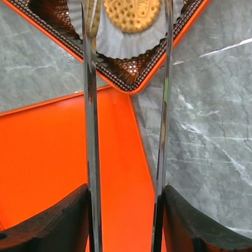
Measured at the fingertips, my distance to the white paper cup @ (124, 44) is 0.136m.
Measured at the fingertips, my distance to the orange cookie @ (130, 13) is 0.150m.
